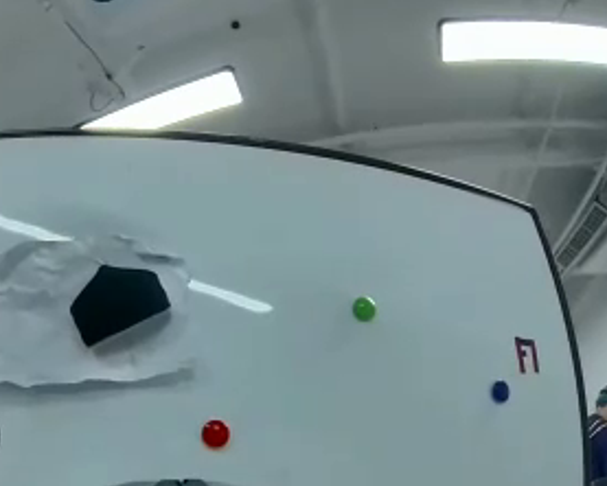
If you measured straight from the point at (430, 427) to the point at (275, 93) with a ruler, what would you get (millimeters)? Digits only. 2690
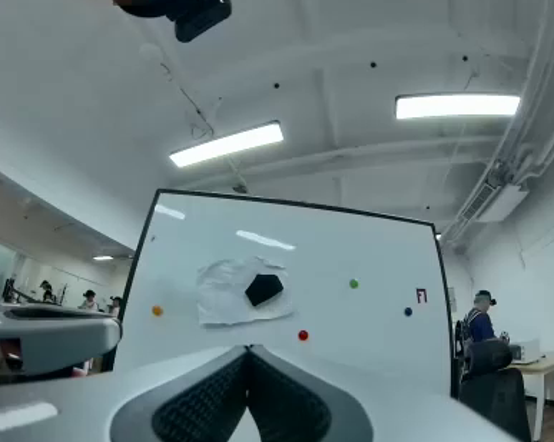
If you measured straight from the point at (255, 289) to the point at (307, 67) with a ruler, what would you get (millimeters)? Digits only. 2473
